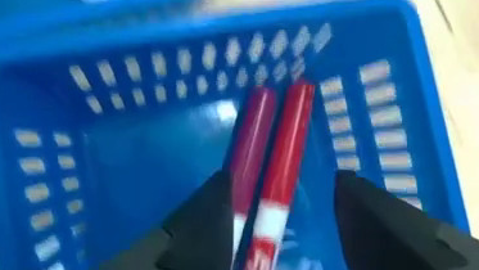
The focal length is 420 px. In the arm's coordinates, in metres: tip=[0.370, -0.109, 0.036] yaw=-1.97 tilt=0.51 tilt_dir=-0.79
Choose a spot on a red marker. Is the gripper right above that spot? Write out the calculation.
Red marker: at (272, 188)
Spot straight below the gripper: (252, 178)
Offset right in the image ≈ 0.007 m
Offset up in the image ≈ -0.004 m
Image right, in the arm's axes = (cos(yaw), sin(yaw)) = (cos(-1.97), sin(-1.97)) = (-0.389, -0.921)
Image up, in the arm's axes = (-sin(yaw), cos(yaw)) = (0.921, -0.389)
Move = offset right × image right + offset up × image up = 0.007 × (-0.389, -0.921) + (-0.004) × (0.921, -0.389) = (-0.006, -0.005) m
Goal = tip + move = (0.370, -0.109) + (-0.006, -0.005) = (0.364, -0.114) m
Length of the move = √((-0.006)² + (-0.005)²) = 0.008 m
Lined up (within 0.02 m)? 0.008 < 0.02, so yes
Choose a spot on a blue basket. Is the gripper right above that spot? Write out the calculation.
Blue basket: at (396, 72)
Spot straight below the gripper: (252, 178)
Offset right in the image ≈ 0.033 m
Offset up in the image ≈ 0.031 m
Image right, in the arm's axes = (cos(yaw), sin(yaw)) = (cos(-1.97), sin(-1.97)) = (-0.389, -0.921)
Image up, in the arm's axes = (-sin(yaw), cos(yaw)) = (0.921, -0.389)
Move = offset right × image right + offset up × image up = 0.033 × (-0.389, -0.921) + 0.031 × (0.921, -0.389) = (0.016, -0.042) m
Goal = tip + move = (0.370, -0.109) + (0.016, -0.042) = (0.386, -0.151) m
Length of the move = √(0.016² + (-0.042)²) = 0.045 m
Lined up (within 0.02 m)? 0.045 ≥ 0.02, so no
